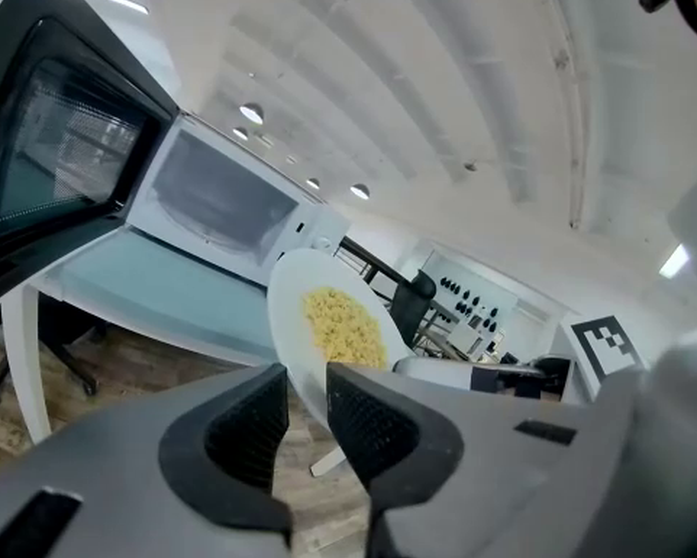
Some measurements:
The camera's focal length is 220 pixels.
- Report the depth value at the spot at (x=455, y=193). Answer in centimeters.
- 479.0 centimeters.
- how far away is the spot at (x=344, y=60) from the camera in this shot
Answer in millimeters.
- 2581 millimeters.
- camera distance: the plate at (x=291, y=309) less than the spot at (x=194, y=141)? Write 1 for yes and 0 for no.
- 1
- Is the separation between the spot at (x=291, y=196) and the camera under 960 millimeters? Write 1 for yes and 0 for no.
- 1
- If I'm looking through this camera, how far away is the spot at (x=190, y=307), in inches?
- 10.8 inches.
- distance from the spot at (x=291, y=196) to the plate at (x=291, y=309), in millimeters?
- 359 millimeters.
